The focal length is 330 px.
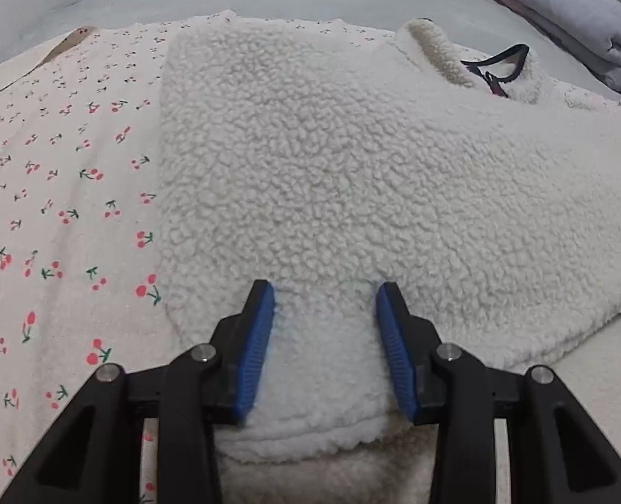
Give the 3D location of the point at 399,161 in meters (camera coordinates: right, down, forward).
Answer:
(0.038, -0.038, 0.129)

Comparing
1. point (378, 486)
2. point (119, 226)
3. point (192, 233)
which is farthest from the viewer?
point (119, 226)

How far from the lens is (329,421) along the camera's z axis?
0.090 metres

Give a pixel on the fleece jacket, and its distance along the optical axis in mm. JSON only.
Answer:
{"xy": [339, 173], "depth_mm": 128}

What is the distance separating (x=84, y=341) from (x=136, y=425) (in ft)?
0.296

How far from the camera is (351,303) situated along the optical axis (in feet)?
0.375

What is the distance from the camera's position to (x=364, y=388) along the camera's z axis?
0.095 metres

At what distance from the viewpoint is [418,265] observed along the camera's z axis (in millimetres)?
118

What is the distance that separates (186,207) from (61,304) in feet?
0.314

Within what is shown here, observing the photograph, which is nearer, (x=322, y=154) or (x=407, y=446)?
(x=407, y=446)

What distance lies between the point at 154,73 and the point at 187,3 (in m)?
0.305

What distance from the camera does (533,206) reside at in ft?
0.416

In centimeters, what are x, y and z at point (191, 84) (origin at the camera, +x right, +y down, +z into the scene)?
(-6.4, -8.5, 14.4)

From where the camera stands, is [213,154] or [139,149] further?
[139,149]

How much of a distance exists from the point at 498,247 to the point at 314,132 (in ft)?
0.306

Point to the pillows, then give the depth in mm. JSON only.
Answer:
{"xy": [566, 5], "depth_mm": 433}

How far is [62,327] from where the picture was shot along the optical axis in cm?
12.7

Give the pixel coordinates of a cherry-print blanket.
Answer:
(21, 205)

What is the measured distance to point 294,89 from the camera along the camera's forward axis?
14.0cm

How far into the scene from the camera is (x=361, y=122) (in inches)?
5.24
